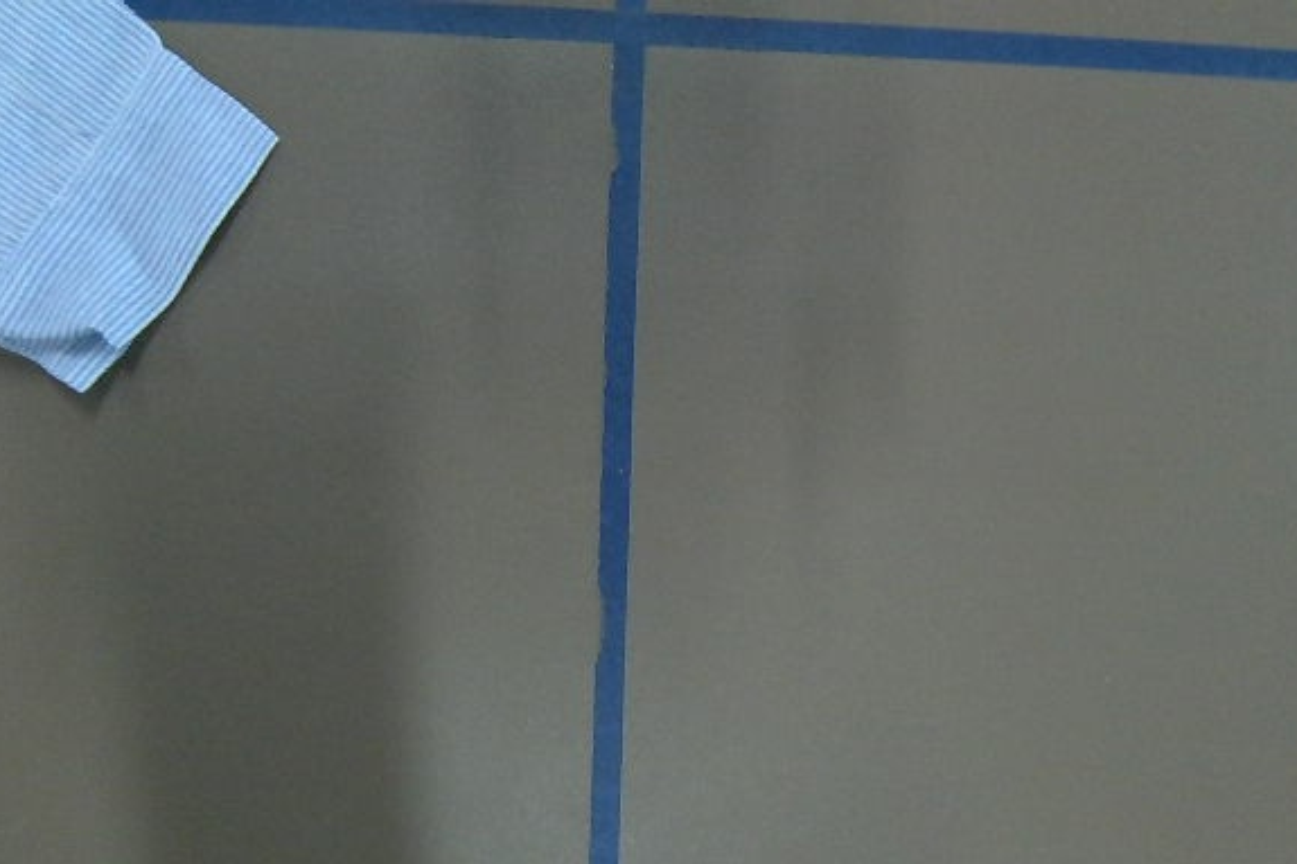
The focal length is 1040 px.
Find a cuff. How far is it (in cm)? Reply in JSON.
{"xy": [118, 242], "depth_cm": 32.5}
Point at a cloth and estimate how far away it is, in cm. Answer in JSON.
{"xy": [82, 163], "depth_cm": 32.5}
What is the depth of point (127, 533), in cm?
33.6
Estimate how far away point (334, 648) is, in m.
0.343
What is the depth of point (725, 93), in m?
0.336
